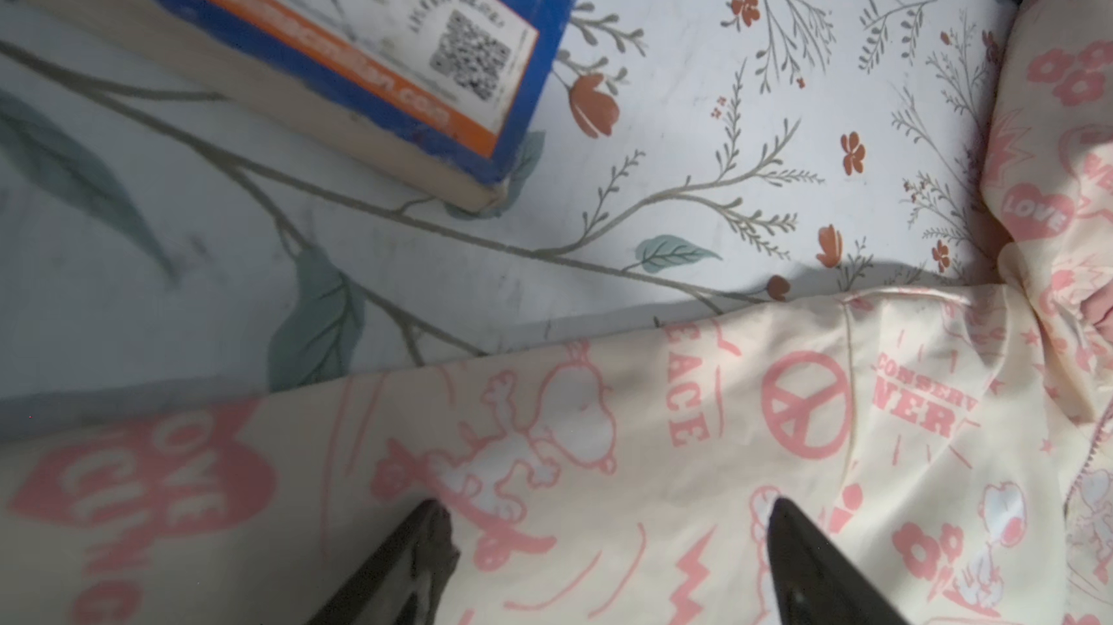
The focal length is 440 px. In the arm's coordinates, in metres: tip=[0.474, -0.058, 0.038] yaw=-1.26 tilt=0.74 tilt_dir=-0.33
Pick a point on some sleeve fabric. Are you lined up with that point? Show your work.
Sleeve fabric: pixel (655, 424)
Going straight down, the gripper lands at: (575, 496)
Gap right in the picture ≈ 0.024 m
Gap up in the picture ≈ 0.013 m
Picture right, in the arm's axes = (cos(yaw), sin(yaw)) = (cos(-1.26), sin(-1.26)) = (0.306, -0.952)
Picture up, in the arm's axes = (-sin(yaw), cos(yaw)) = (0.952, 0.306)
Move = gap right · picture right + gap up · picture up = 0.024 · (0.306, -0.952) + 0.013 · (0.952, 0.306) = (0.020, -0.019) m
New position = tip + move = (0.474, -0.058) + (0.020, -0.019) = (0.494, -0.077) m
Distance to move = √(0.020² + (-0.019)²) = 0.028 m
Lined up (within 0.02 m)? 0.028 ≥ 0.02, so no
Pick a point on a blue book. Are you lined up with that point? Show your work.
Blue book: pixel (315, 19)
Going straight down, the gripper lands at: (575, 496)
Gap right in the picture ≈ -0.056 m
Gap up in the picture ≈ 0.085 m
Picture right, in the arm's axes = (cos(yaw), sin(yaw)) = (cos(-1.26), sin(-1.26)) = (0.306, -0.952)
Picture up, in the arm's axes = (-sin(yaw), cos(yaw)) = (0.952, 0.306)
Move = gap right · picture right + gap up · picture up = -0.056 · (0.306, -0.952) + 0.085 · (0.952, 0.306) = (0.064, 0.079) m
New position = tip + move = (0.474, -0.058) + (0.064, 0.079) = (0.538, 0.021) m
Distance to move = √(0.064² + 0.079²) = 0.102 m
Lined up (within 0.02 m)? 0.102 ≥ 0.02, so no
